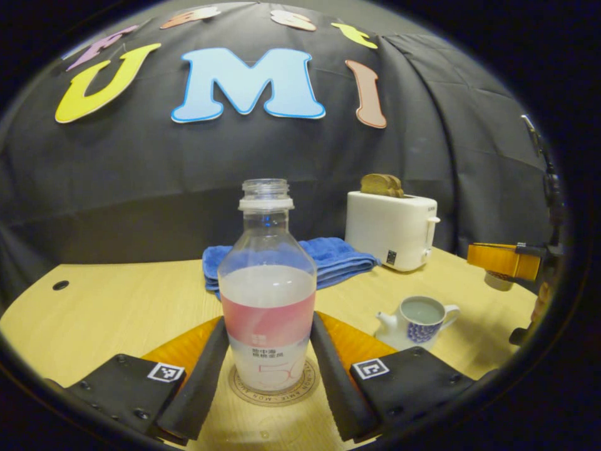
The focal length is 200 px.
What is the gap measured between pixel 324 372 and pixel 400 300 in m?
0.278

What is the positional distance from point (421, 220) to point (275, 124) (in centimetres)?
39.4

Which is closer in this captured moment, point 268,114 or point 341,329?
point 341,329

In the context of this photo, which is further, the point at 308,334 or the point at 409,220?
the point at 409,220

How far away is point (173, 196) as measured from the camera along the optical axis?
0.375 metres

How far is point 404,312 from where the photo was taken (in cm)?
19.0

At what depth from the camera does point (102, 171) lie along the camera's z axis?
0.938 ft

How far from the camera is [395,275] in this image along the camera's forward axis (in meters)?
0.385

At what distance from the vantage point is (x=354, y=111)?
0.472 m

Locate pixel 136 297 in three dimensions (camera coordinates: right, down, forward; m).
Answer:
(-0.295, 0.154, 0.252)

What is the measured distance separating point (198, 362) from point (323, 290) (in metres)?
0.295

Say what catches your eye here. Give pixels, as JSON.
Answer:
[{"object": "coaster", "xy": [274, 398]}, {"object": "water bottle", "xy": [266, 294]}, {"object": "open teapot", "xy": [417, 322]}]

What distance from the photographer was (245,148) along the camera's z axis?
40.5 centimetres

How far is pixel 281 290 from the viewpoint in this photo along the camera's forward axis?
9.5cm

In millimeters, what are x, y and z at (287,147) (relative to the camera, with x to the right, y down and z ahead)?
(-25, -208, 438)

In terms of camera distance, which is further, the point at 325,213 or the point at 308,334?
the point at 325,213

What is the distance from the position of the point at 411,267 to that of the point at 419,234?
0.082 meters

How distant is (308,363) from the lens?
17.0cm
